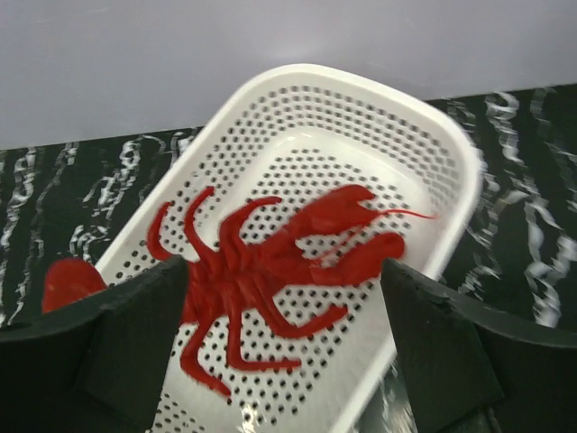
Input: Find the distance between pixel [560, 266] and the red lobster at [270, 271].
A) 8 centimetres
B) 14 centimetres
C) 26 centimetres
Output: C
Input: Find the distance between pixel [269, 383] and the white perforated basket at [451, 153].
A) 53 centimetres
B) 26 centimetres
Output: B
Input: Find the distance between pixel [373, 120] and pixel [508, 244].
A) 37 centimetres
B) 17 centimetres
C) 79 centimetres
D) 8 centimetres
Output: B
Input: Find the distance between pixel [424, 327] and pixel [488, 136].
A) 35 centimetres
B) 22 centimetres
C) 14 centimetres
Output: A
